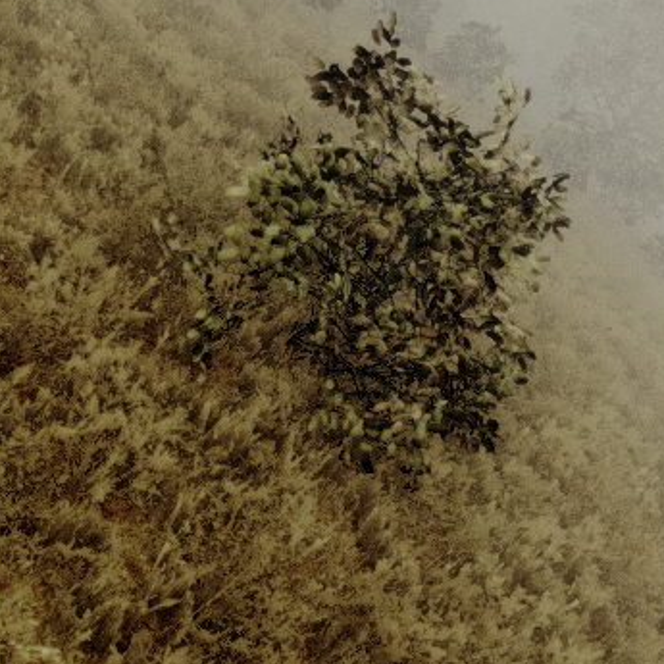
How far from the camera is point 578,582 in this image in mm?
5571

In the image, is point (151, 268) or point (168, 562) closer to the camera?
point (168, 562)

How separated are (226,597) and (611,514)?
14.0ft

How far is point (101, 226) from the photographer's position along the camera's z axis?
5310mm

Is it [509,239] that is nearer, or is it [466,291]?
[466,291]

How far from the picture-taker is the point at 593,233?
60.9 feet

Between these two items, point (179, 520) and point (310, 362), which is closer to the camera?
point (179, 520)

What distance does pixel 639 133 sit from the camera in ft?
90.0

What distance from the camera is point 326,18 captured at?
16.6 metres

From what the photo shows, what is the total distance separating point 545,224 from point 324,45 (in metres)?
12.4

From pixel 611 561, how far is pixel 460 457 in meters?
1.93

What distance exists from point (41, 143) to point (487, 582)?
524 centimetres

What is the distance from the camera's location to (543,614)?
191 inches

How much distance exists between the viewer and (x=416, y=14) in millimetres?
22349

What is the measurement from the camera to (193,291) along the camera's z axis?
477 centimetres

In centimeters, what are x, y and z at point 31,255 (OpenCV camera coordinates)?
(-202, -58, 466)

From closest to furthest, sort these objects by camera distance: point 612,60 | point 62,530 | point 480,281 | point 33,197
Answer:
point 62,530 → point 480,281 → point 33,197 → point 612,60

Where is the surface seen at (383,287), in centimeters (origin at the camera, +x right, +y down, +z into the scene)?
(39, -33, 433)

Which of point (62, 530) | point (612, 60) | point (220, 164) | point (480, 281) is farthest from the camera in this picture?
point (612, 60)

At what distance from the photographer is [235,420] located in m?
4.47

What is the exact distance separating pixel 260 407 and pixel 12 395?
1.61 meters

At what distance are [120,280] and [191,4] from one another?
737cm

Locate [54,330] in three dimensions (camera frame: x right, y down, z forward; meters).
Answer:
(-1.72, -0.06, 4.38)
